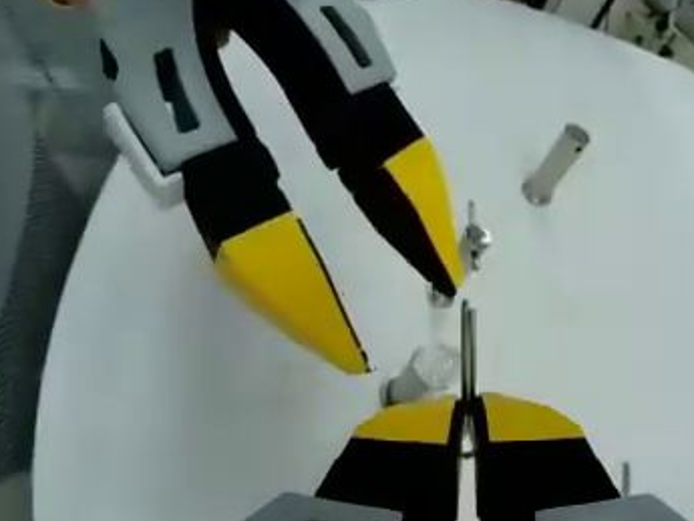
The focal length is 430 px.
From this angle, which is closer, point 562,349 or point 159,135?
point 159,135

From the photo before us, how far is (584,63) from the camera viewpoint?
0.40 metres

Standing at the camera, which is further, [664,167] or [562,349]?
[664,167]

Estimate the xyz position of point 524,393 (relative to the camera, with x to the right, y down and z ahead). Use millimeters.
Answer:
(93, 75, 212)

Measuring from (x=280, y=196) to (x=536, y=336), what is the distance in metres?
0.19

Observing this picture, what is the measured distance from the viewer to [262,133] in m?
0.29

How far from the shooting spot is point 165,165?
0.10 meters

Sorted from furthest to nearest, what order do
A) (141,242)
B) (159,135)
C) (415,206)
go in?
(141,242), (415,206), (159,135)

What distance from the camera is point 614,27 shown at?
1655mm

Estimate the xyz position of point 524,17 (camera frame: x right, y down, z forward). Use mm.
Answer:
(211, -309, 442)

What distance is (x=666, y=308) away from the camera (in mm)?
246

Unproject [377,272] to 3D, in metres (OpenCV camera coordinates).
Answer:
(0.017, 0.007, 0.244)

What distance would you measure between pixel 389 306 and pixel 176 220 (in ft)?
0.45

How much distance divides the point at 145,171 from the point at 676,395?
30.9 centimetres

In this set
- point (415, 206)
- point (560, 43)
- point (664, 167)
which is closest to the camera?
point (415, 206)

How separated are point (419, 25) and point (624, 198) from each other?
0.27m

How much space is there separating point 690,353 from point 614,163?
0.18 meters

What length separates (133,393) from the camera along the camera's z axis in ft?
0.64

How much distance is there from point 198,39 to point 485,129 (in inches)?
10.50

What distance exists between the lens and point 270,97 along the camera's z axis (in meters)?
0.31

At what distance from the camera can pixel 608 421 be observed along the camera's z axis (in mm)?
204

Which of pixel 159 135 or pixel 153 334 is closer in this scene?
pixel 159 135

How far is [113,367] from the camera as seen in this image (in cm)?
19.8
